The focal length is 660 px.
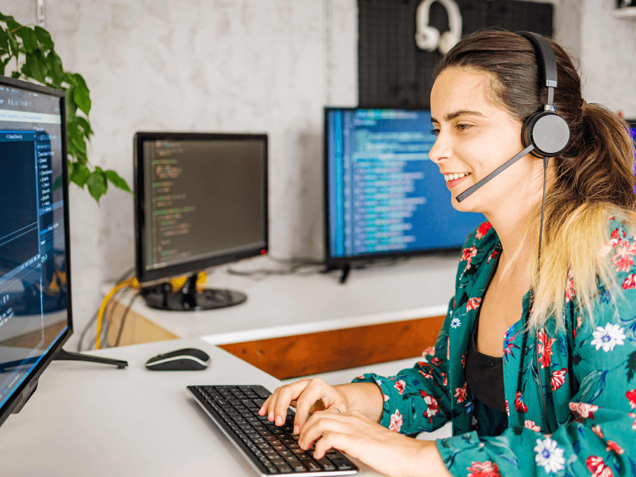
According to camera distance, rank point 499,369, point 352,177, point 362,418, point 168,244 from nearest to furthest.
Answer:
point 362,418 → point 499,369 → point 168,244 → point 352,177

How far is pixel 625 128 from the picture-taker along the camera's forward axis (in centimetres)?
103

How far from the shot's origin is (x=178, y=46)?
2058 mm

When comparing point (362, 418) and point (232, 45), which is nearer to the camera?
point (362, 418)

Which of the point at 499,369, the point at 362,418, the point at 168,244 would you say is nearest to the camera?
the point at 362,418

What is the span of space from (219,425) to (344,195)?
4.24 ft

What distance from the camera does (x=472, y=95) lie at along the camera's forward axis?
99 cm

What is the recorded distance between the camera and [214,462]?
31.1 inches

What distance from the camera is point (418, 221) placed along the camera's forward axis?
7.23ft

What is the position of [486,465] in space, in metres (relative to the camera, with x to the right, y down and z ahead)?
(0.19, 0.26, 0.74)

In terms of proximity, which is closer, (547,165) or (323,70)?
(547,165)

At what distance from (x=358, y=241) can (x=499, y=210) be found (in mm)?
1113

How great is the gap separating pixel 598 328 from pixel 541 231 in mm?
205

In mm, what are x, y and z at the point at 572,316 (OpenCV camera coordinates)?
(329, 101, 831)

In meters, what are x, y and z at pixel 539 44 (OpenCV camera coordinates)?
(0.33, -0.29, 0.96)

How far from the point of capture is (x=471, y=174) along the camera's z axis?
3.31ft

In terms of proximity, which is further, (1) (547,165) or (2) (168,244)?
(2) (168,244)

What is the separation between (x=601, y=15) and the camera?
255 cm

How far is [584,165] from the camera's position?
99 centimetres

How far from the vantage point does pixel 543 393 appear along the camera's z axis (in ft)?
2.89

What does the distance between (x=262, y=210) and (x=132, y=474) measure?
1300 mm

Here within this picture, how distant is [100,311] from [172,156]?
555mm

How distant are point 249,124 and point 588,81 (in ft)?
4.50
